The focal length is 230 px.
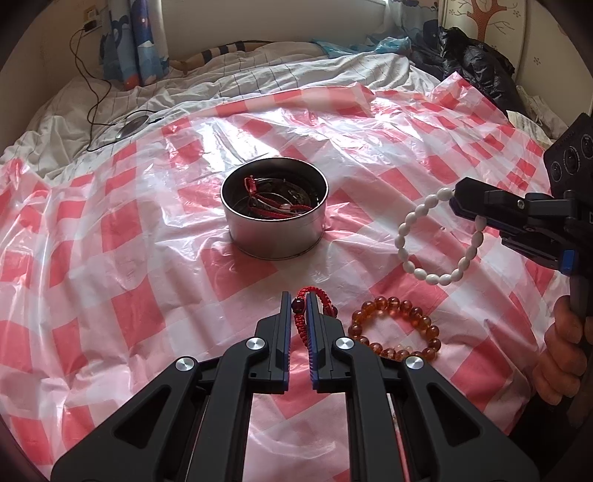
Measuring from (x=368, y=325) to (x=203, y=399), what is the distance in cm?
13.9

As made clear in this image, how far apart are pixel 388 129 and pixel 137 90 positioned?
0.75 m

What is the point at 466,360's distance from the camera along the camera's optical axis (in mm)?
128

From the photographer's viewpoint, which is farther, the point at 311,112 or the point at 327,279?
the point at 311,112

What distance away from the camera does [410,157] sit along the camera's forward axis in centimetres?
29.1

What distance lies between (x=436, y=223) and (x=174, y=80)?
854 millimetres

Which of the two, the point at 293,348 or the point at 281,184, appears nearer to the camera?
the point at 293,348

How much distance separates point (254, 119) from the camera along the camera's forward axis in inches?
13.89

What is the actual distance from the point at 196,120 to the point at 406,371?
45.7cm

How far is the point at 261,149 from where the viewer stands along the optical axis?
31.2cm

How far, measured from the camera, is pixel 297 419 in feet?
0.40

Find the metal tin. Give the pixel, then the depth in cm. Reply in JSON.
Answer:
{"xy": [274, 207], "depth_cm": 21.6}

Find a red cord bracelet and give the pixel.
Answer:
(302, 315)

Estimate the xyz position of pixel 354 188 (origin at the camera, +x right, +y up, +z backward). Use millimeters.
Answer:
(66, 59, -243)

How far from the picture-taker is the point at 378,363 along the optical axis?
6.7 centimetres

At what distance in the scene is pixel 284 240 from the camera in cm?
18.8

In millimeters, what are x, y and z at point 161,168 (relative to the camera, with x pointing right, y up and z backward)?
(-192, 105, -279)

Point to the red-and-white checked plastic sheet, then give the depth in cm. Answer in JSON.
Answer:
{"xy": [122, 230], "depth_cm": 20.6}

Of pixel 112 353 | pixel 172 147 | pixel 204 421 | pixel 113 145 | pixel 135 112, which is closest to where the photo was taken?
pixel 204 421

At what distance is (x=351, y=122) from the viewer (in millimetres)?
379
